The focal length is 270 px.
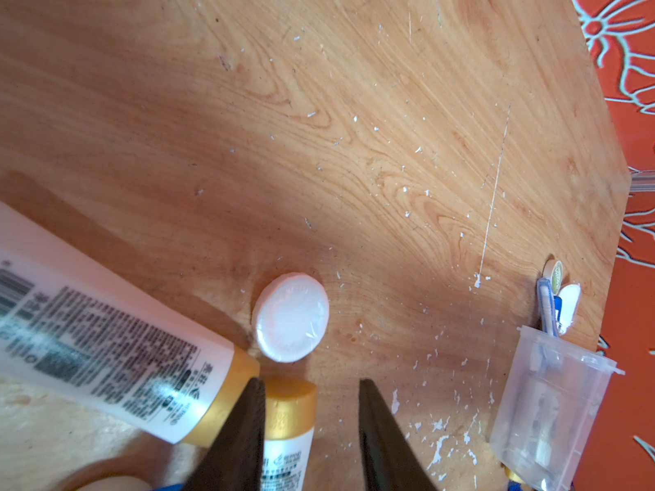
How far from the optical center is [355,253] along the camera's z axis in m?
0.185

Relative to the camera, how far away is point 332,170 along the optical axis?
0.167 metres

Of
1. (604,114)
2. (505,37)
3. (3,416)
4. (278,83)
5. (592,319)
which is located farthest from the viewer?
(592,319)

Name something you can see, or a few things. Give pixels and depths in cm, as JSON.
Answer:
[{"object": "toothbrush", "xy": [547, 306], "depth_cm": 36.8}]

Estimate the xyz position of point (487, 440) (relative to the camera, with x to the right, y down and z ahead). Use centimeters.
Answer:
(18.5, 21.2, 33.5)

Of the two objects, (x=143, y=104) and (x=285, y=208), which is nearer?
(x=143, y=104)

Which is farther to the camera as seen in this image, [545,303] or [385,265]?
[545,303]

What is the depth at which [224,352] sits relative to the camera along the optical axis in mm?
122

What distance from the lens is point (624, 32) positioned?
405mm

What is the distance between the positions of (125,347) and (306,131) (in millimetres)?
126

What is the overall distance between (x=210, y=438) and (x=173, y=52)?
15.7 centimetres

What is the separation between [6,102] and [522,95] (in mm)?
398

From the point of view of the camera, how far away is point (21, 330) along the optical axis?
0.256ft

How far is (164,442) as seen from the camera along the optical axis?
5.06 inches

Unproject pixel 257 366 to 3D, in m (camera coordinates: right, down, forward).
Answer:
(-0.035, 0.056, 0.138)

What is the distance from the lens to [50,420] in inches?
4.06

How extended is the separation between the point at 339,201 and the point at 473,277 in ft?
0.589

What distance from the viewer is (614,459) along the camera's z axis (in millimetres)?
604
